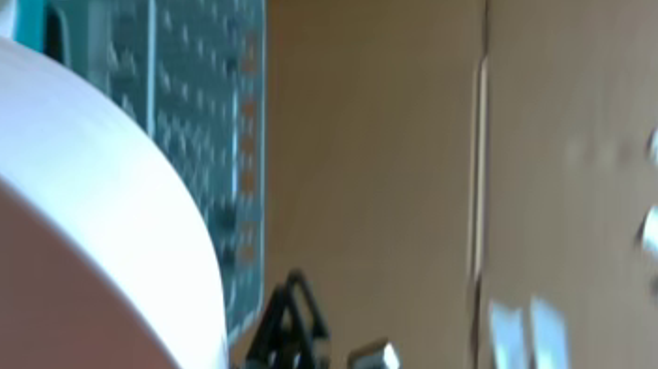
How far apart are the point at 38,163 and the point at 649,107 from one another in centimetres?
120.3

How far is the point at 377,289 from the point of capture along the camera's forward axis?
1.146m

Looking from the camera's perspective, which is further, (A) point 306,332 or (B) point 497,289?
(B) point 497,289

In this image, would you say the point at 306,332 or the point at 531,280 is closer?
the point at 306,332

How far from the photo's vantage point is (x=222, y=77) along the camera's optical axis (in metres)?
0.787

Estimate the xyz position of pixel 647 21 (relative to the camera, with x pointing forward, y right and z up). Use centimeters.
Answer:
(111.2, 52.6, 27.5)

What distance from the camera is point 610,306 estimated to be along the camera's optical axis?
1134 millimetres

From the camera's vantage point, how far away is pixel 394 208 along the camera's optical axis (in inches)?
44.76

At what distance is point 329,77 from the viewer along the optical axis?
1130 mm

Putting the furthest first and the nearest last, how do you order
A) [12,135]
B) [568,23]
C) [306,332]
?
[568,23]
[306,332]
[12,135]

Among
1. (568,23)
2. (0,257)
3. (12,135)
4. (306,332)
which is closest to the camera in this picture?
(12,135)

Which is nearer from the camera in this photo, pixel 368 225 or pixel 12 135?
pixel 12 135

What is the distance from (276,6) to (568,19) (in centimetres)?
50.6

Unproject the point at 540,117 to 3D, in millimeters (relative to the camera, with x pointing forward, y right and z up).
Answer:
(1123, 358, 118)

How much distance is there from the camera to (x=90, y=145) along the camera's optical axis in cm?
7.2

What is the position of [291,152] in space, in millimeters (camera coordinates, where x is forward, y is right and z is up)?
(1136, -73, 59)

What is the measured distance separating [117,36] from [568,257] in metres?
0.927

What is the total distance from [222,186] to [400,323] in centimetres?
51.2

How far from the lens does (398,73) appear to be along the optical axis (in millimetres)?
1127

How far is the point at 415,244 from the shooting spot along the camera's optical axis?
1139 millimetres

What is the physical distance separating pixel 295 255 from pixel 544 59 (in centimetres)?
55.6

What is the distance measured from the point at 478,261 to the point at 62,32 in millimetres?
877

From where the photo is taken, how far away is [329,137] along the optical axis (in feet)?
3.719
